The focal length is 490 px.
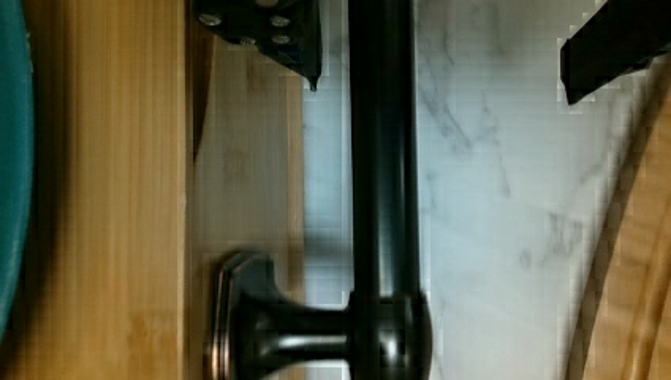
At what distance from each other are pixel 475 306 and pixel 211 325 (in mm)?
139

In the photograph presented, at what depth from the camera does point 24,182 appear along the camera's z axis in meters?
0.102

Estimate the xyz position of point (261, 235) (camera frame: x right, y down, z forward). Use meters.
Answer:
(-0.031, 0.019, 0.186)

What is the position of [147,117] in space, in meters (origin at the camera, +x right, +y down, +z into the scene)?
(-0.049, -0.017, 0.122)

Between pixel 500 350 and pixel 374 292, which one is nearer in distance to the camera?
pixel 374 292

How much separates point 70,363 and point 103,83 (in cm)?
7.1

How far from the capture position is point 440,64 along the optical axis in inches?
9.47

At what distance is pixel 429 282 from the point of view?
0.236m

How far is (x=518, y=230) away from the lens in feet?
0.757

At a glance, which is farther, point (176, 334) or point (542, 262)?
point (542, 262)

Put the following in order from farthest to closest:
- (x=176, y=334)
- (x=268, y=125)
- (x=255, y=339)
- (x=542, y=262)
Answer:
(x=542, y=262) > (x=268, y=125) > (x=255, y=339) > (x=176, y=334)

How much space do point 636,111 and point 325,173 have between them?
0.148 metres

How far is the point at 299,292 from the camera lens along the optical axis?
0.778 feet

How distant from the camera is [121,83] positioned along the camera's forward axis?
0.123 m

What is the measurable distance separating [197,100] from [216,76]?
0.018 m

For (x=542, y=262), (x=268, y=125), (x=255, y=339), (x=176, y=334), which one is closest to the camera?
(x=176, y=334)

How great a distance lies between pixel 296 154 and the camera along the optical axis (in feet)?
0.794

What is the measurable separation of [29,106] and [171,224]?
0.039m

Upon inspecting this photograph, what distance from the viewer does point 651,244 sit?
0.677 ft

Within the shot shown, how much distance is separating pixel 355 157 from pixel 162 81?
62 millimetres

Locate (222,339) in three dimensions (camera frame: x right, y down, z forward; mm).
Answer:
(-34, 44, 139)

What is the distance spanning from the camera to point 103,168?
0.123 meters
